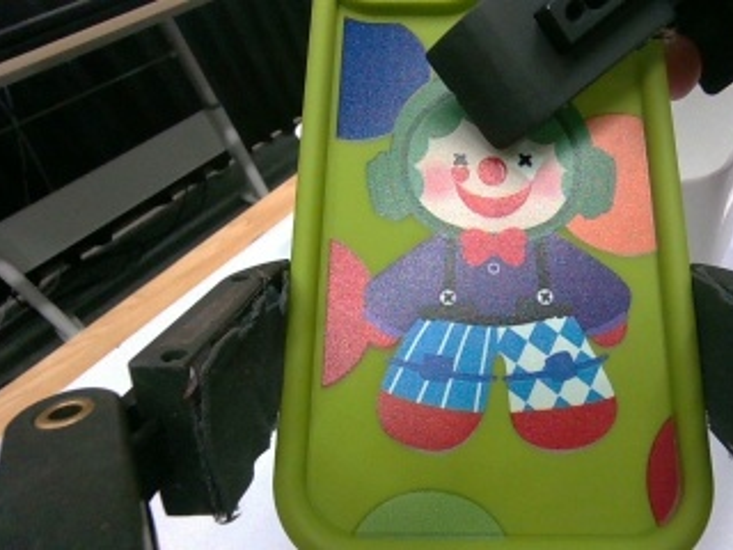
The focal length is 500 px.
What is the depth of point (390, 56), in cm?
9.8
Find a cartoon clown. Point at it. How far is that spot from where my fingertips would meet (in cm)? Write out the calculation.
Where the fingertips would meet: at (482, 308), depth ≈ 11.4 cm
Cartoon clown: at (498, 292), depth ≈ 8.6 cm
Forward = object depth - fingertip depth = 8.6 - 11.4 = -2.8 cm
Right of the fingertips ≈ 0.0 cm
Down from the fingertips ≈ -0.5 cm
Distance = √(forward² + right² + down²) = √((-2.8)² + 0.0² + (-0.5)²) = 2.8 cm
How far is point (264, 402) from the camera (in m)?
0.075
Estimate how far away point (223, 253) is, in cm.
47.3
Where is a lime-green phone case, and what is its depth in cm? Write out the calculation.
Position in the image: (491, 427)
Edges: (292, 275), (688, 275)
Span in pixels = 688 - 292 = 396 px
Real span ≈ 6.7 cm
Distance from the camera = focal length × real span / span in pixels = 500 × 6.7 / 396 = 8.5 cm
